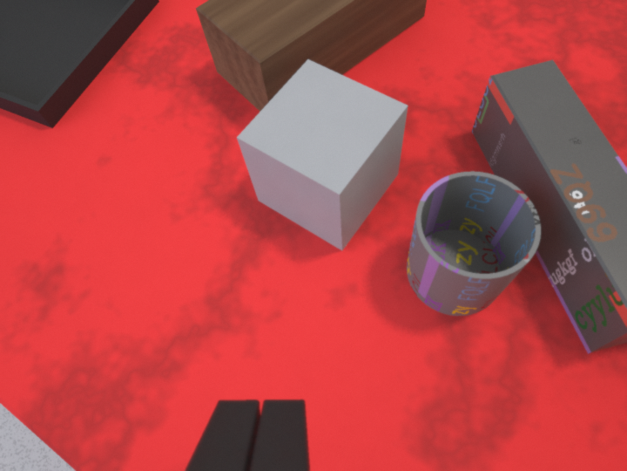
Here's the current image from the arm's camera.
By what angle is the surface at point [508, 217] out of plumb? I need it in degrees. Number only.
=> 1
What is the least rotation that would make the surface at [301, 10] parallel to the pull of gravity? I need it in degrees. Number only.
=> 90
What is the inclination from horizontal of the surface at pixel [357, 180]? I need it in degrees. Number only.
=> 89
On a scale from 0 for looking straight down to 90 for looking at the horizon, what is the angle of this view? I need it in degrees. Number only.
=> 27
